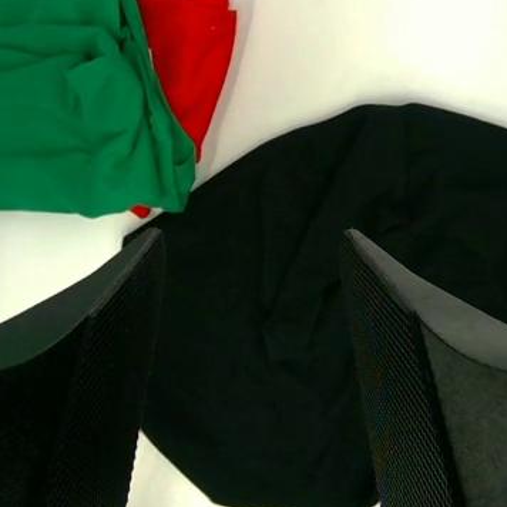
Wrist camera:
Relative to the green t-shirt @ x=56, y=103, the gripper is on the right.
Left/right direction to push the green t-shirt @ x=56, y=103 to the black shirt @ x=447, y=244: right.
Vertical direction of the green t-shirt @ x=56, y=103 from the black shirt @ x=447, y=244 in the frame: up
